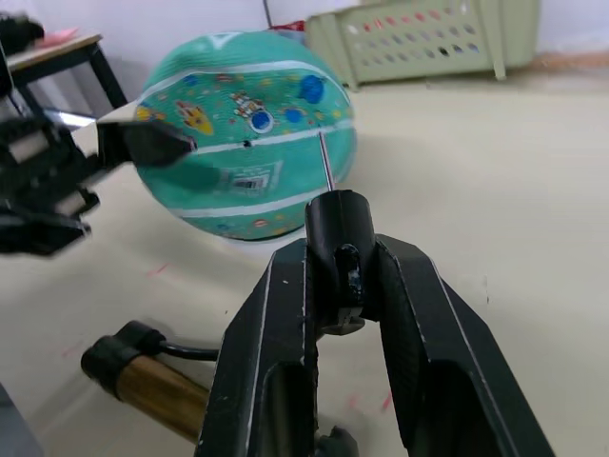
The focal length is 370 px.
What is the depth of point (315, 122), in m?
0.260
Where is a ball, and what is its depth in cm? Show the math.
Position in the image: (249, 133)
Opposite edges: (171, 211), (311, 53)
Size in the image = sqrt((311 - 171)^2 + (211 - 53)^2) = 211 px
Real size ≈ 15.2 cm
Distance = focal length * real size / size in the image = 370 * 15.2 / 211 = 26.7 cm
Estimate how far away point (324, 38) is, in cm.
52.3
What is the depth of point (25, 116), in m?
0.202
